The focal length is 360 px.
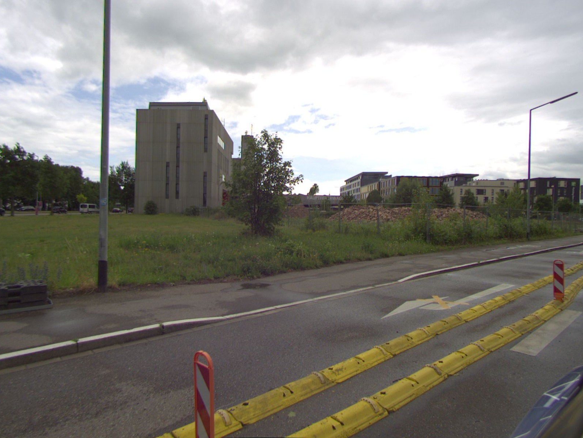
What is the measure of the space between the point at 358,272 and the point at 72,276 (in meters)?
6.50

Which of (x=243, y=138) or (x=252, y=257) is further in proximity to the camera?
(x=243, y=138)

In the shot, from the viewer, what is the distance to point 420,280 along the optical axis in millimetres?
8873

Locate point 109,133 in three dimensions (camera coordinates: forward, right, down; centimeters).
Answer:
(612, -320, -145)

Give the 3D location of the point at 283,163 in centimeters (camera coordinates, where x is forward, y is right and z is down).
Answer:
(1796, -43, -266)

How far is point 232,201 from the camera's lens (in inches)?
702

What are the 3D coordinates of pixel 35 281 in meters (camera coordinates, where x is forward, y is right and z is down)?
(5.08, -3.78, 0.90)

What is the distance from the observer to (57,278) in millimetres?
6707

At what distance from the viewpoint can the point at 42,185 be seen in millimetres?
58218

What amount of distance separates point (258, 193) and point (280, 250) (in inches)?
307

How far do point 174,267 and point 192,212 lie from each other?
7052cm

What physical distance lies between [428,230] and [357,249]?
5.51 meters

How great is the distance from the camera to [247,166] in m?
18.7

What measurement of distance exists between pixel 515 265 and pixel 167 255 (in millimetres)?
11069

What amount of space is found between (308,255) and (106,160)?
6158mm

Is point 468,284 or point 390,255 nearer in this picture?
point 468,284

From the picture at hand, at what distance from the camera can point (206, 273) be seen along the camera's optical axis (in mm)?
7895

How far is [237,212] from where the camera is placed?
1741 centimetres

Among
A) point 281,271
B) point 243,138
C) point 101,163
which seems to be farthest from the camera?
point 243,138

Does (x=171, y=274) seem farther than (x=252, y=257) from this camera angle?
No

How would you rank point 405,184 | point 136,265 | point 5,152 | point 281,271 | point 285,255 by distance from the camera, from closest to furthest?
1. point 136,265
2. point 281,271
3. point 285,255
4. point 5,152
5. point 405,184

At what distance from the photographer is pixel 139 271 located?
290 inches

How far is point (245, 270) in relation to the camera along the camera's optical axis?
855cm
